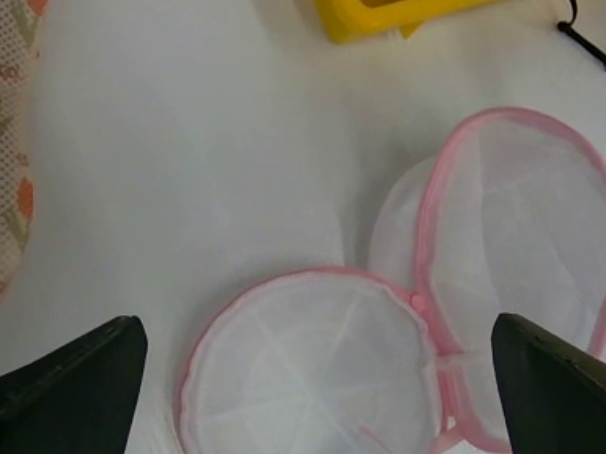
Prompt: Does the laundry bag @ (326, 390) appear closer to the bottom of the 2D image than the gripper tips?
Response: yes

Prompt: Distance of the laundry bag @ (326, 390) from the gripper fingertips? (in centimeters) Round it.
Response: 24 cm

